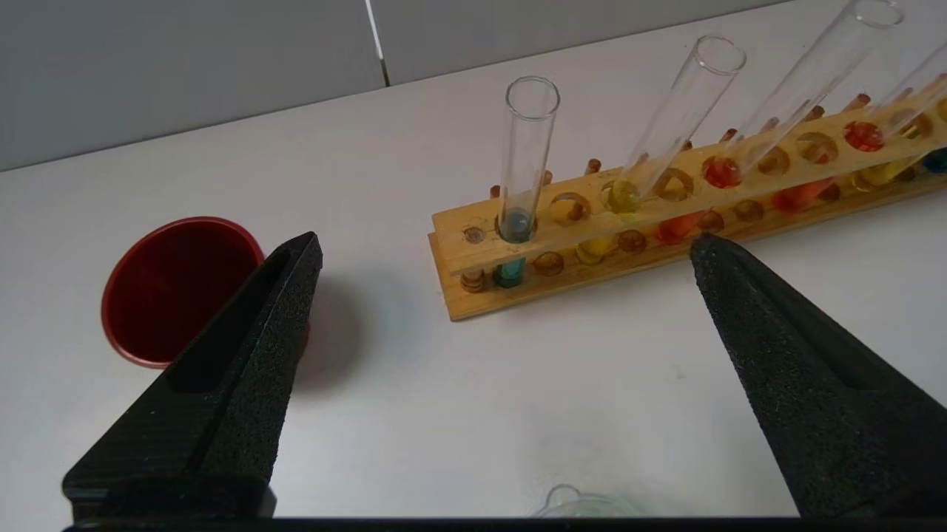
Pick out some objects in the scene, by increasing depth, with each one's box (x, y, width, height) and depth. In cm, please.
1. glass test tube: [605, 34, 141, 180]; 16.6 cm
2. glass test tube: [494, 76, 66, 211]; 16.9 cm
3. glass test tube: [704, 0, 199, 188]; 17.0 cm
4. wooden test tube rack: [428, 109, 519, 212]; 25.3 cm
5. glass test tube: [845, 43, 102, 147]; 25.3 cm
6. red cup: [101, 216, 163, 152]; 27.6 cm
7. clear glass container: [534, 484, 106, 34]; 27.7 cm
8. glass test tube: [922, 148, 25, 26]; 34.8 cm

